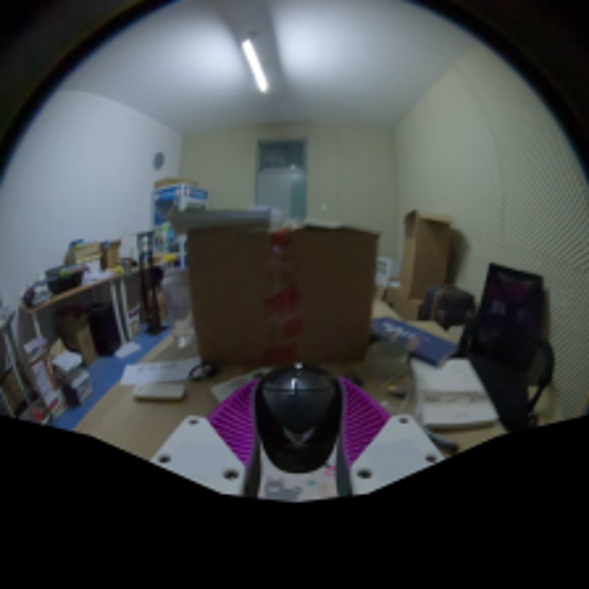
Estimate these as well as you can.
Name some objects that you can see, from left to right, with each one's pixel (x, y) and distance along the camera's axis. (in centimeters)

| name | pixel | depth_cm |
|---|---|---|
| brown cardboard box | [109, 253] | 182.9 |
| white paper sheet | [169, 369] | 48.0 |
| clear plastic bottle | [177, 293] | 55.7 |
| brown cardboard box | [253, 303] | 48.6 |
| clear glass cup | [385, 361] | 46.5 |
| brown cardboard box | [408, 308] | 202.1 |
| blue book | [424, 345] | 54.9 |
| brown cardboard box | [427, 235] | 179.1 |
| black bag | [450, 306] | 146.9 |
| white book | [450, 395] | 34.7 |

